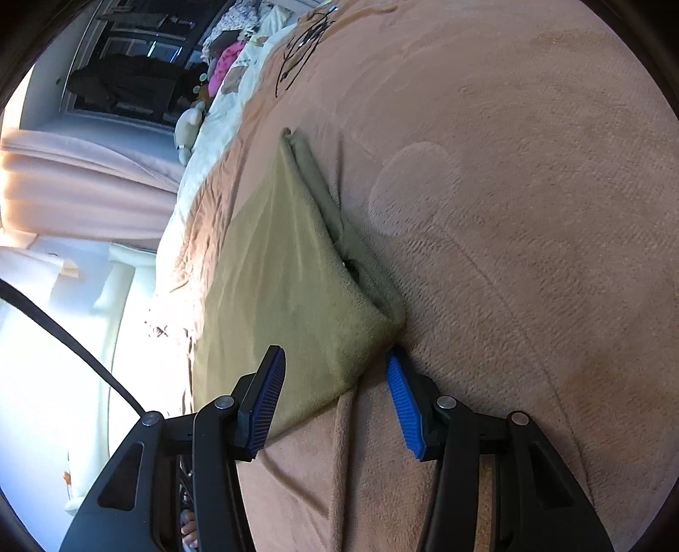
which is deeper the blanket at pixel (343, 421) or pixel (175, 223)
pixel (175, 223)
